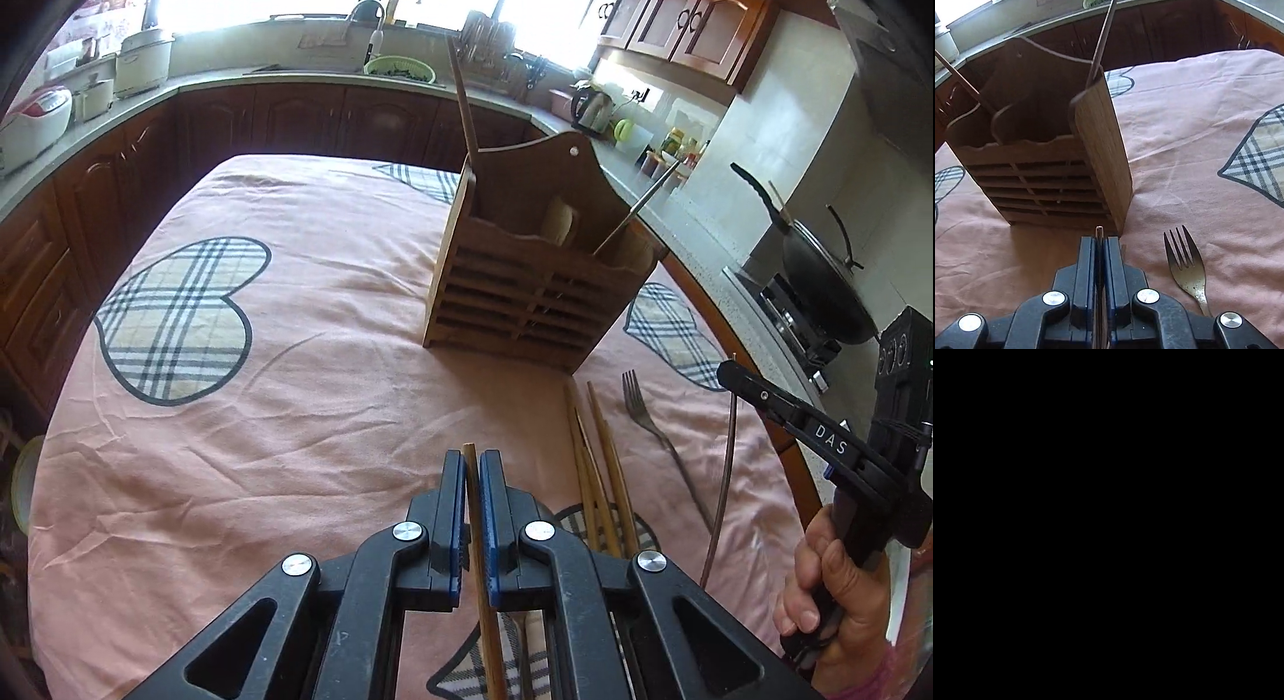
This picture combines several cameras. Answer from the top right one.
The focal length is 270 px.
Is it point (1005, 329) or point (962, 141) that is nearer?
point (1005, 329)

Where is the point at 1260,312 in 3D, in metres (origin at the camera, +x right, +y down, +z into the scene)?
(0.115, 0.103, 0.163)

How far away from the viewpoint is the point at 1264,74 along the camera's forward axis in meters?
0.404

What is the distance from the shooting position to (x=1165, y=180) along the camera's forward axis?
0.296m

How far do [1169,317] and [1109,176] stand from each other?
0.170 meters

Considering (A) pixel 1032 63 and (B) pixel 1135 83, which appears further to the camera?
(B) pixel 1135 83

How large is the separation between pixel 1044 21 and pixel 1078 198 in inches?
62.10

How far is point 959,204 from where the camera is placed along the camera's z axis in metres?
0.365

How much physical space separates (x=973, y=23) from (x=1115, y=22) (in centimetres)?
135.9

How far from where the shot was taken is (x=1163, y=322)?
64mm

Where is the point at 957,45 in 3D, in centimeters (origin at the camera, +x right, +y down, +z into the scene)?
(-131.3, -113.8, 190.9)

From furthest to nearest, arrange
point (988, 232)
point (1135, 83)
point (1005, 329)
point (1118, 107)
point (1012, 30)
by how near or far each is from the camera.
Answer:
point (1012, 30) → point (1135, 83) → point (1118, 107) → point (988, 232) → point (1005, 329)

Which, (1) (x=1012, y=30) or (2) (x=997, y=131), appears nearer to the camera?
(2) (x=997, y=131)

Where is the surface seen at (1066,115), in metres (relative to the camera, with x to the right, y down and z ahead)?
(-0.039, -0.053, 0.240)

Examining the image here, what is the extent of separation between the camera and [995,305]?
0.228m

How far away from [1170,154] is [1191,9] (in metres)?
1.199

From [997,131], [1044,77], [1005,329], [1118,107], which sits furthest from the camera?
[1118,107]

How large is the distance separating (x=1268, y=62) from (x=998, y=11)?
2032 mm

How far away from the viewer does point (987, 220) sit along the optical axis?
0.322 metres

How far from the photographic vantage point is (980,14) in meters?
1.736

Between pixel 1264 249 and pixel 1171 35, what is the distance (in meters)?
1.328

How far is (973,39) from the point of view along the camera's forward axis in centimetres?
187.7

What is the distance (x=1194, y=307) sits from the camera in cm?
18.6
